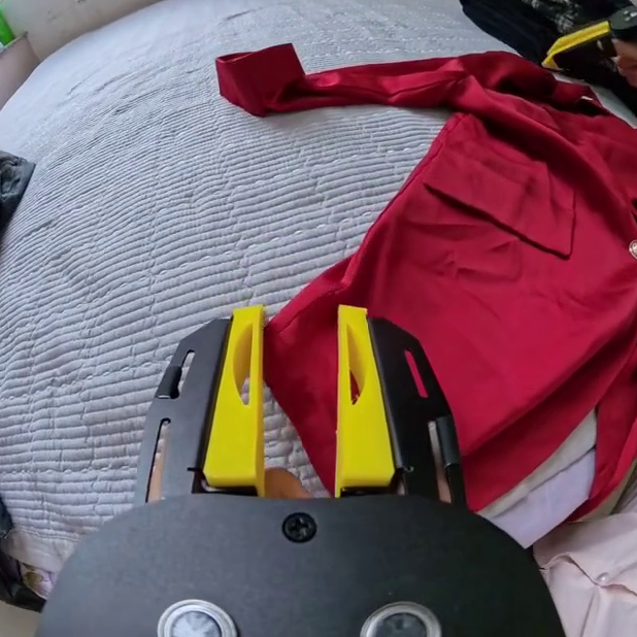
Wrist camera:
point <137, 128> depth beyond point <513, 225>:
8.8 centimeters
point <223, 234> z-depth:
21.7 centimeters
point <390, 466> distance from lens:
6.6 centimeters
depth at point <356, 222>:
21.7 centimeters
